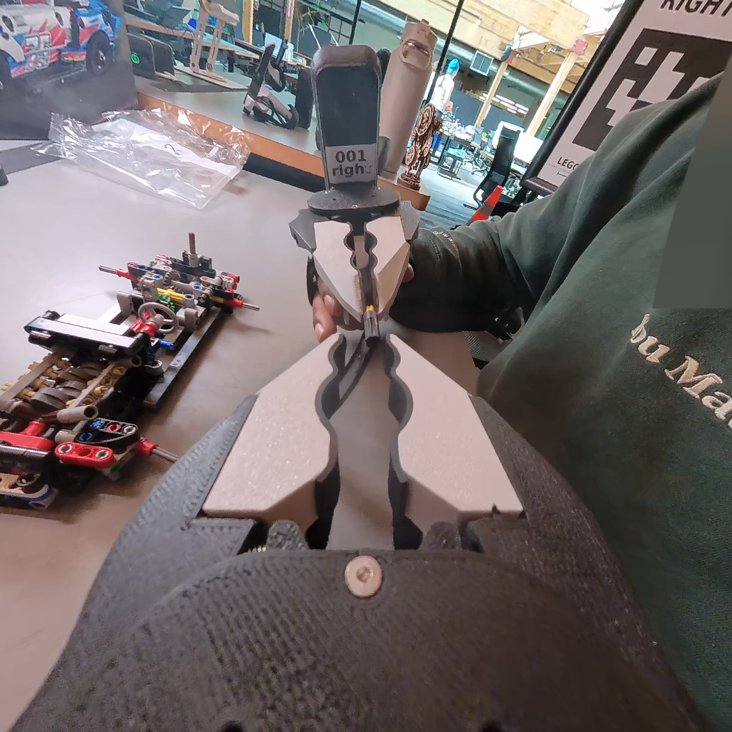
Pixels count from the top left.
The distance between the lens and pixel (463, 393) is 9.7 cm.
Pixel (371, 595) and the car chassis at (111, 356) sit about 19.9 cm from each other.
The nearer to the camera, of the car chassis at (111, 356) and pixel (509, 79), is the car chassis at (111, 356).
